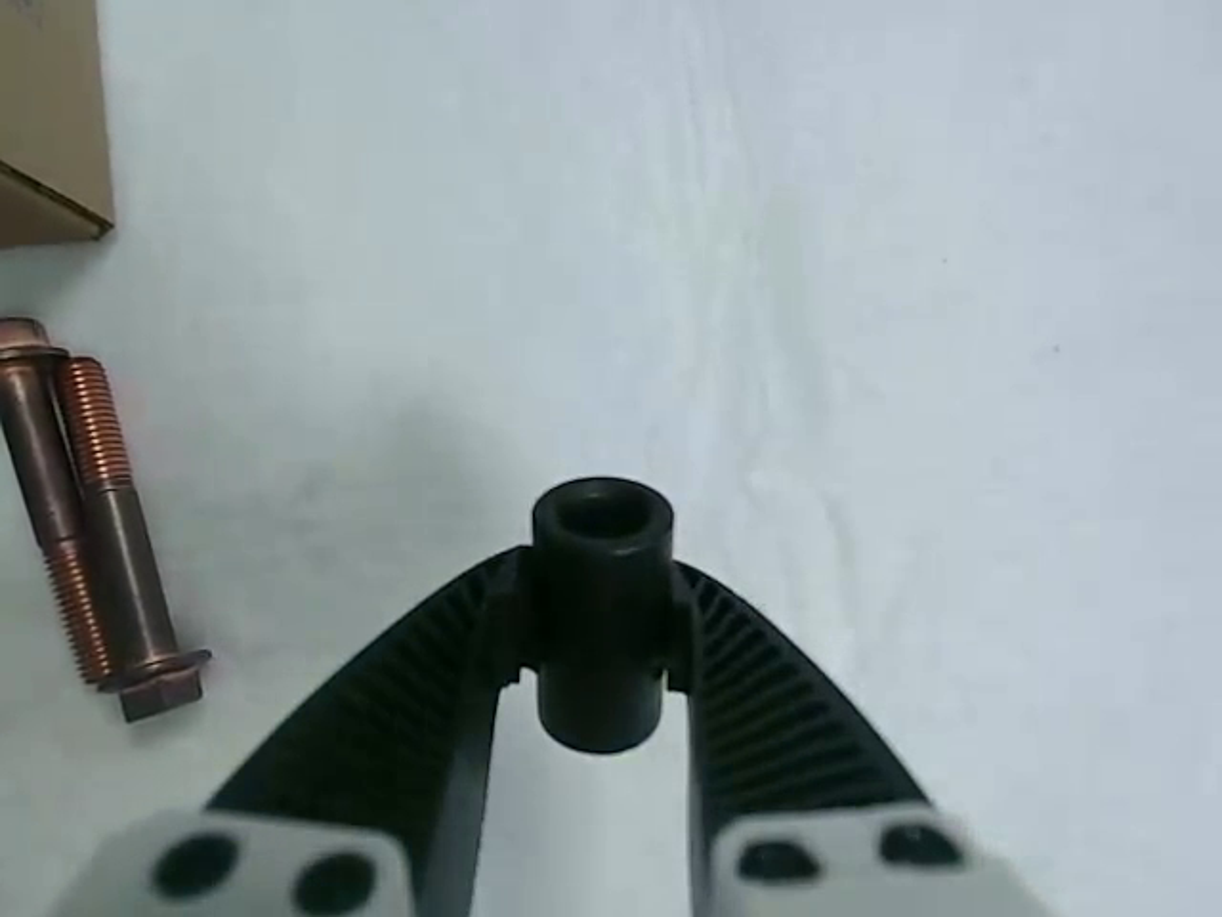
How big is the black sleeve along its longest side?
a) 1.7 in b) 2.8 in
a
Give your best guess for how wide the black sleeve is.
a) 0.4 in b) 0.9 in
b
Report the depth value at the black sleeve.
a) 4.7 in b) 3.3 in c) 1.6 in d) 2.3 in
a
